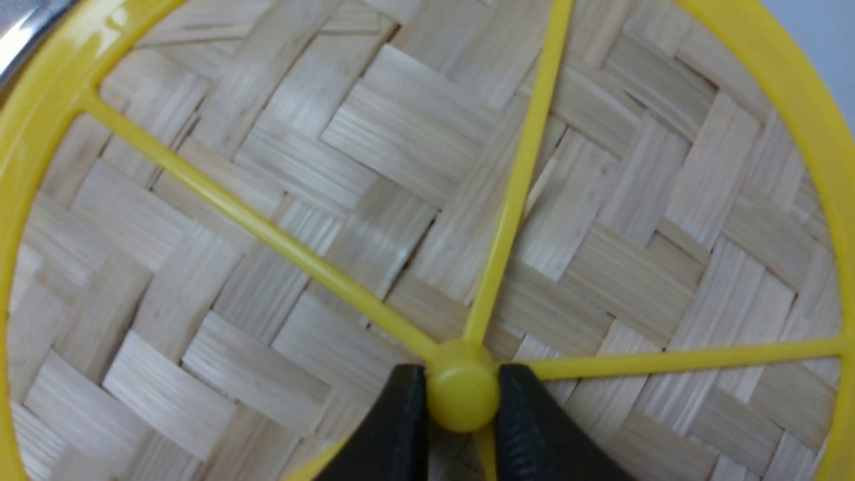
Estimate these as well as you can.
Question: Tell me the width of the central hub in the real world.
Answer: 1.3 centimetres

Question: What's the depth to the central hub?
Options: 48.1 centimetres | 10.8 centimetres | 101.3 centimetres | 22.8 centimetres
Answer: 10.8 centimetres

